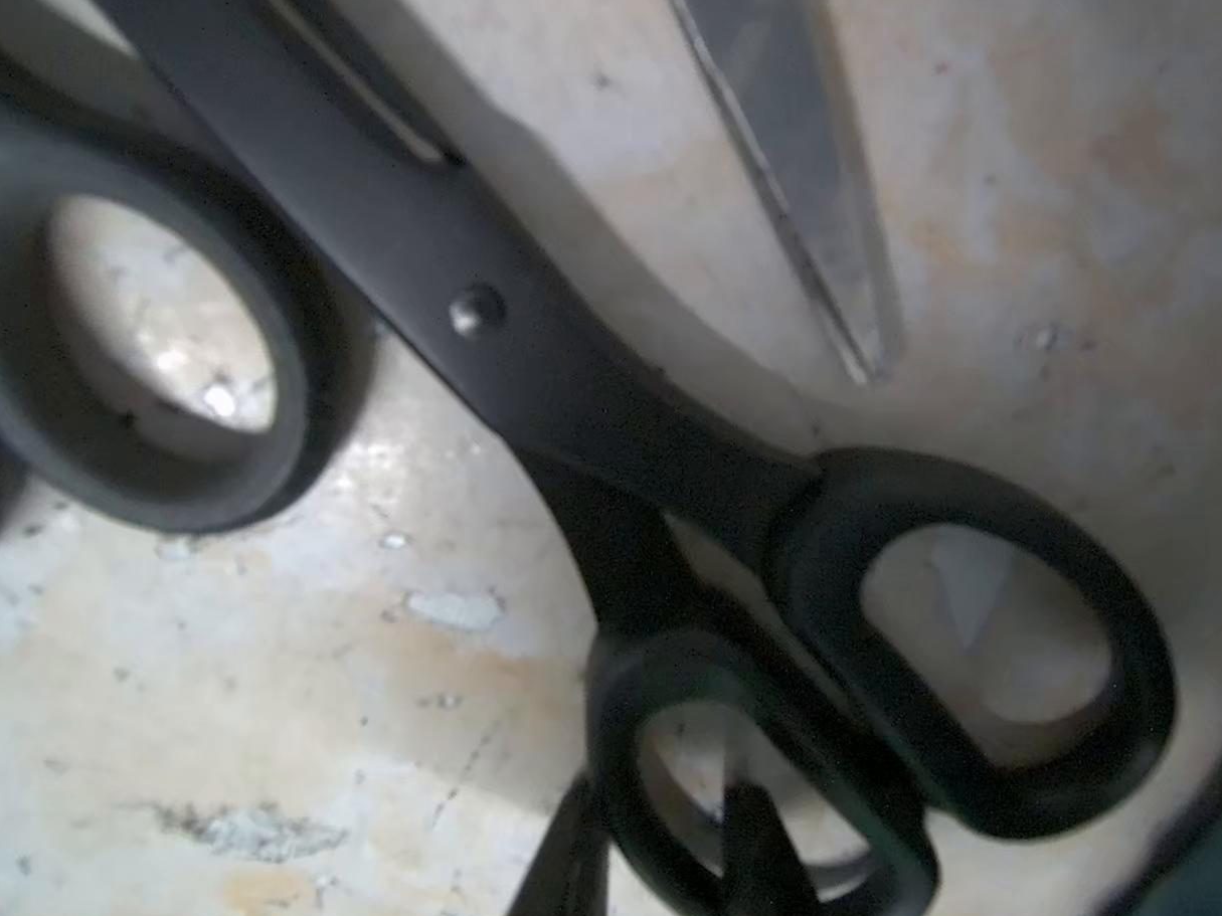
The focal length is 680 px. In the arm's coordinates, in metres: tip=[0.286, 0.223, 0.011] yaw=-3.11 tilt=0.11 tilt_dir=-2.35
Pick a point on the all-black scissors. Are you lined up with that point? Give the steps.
All-black scissors: pixel (498, 311)
Where the gripper would land: (651, 828)
Offset right in the picture ≈ -0.016 m
Offset up in the picture ≈ 0.069 m
Picture right, in the arm's axes = (cos(yaw), sin(yaw)) = (cos(-3.11), sin(-3.11)) = (-1.000, -0.032)
Picture up, in the arm's axes = (-sin(yaw), cos(yaw)) = (0.032, -1.000)
Move = offset right * picture right + offset up * picture up = -0.016 * (-1.000, -0.032) + 0.069 * (0.032, -1.000) = (0.018, -0.068) m
New position = tip + move = (0.286, 0.223) + (0.018, -0.068) = (0.304, 0.155) m
Length of the move = sqrt(0.018^2 + (-0.068)^2) = 0.070 m
Lined up (within 0.02 m)? 0.070 >= 0.02, so no
